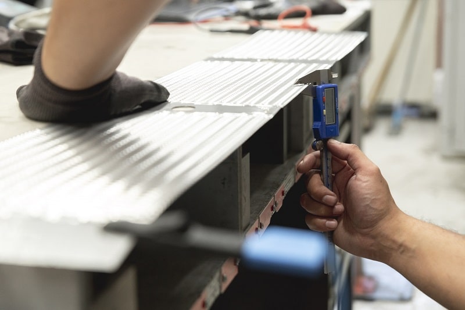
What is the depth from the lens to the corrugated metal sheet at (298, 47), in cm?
152.0
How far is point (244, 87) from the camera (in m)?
1.260
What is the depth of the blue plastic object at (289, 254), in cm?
73.6
